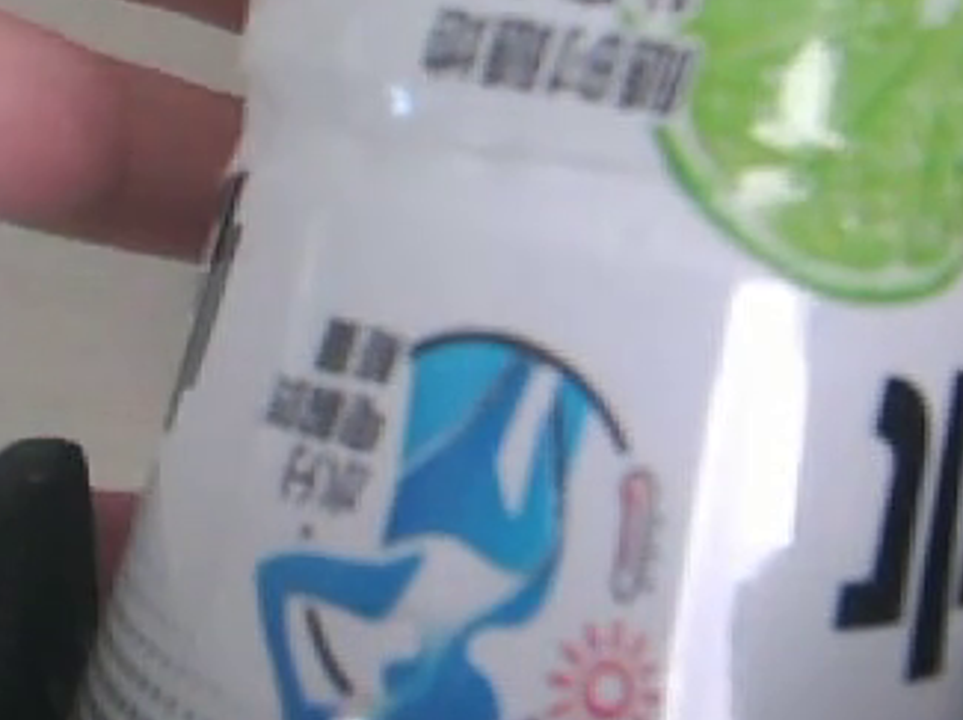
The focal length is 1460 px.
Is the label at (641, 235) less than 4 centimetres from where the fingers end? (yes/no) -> No
